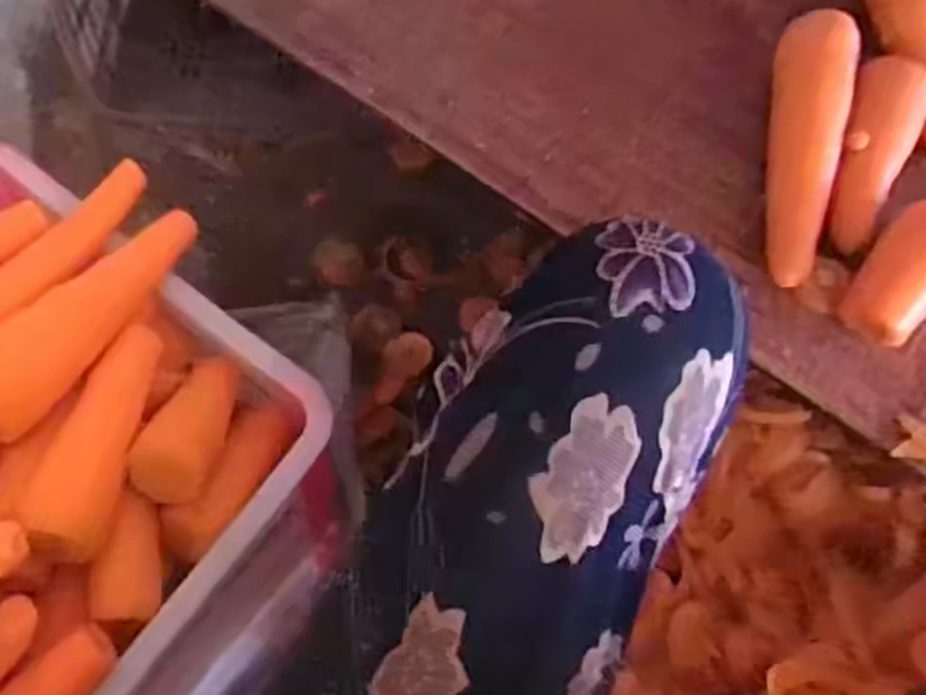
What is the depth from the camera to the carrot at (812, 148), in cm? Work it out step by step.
Opposite edges: (828, 9), (780, 288)
Real span parallel to the image plane ≈ 17.5 cm
Span in pixels = √((828 - 780)² + (288 - 9)²) = 283 px
Focal length ≈ 890 px
Distance = focal length · real span / span in pixels = 890 · 17.5 / 283 = 55.0 cm
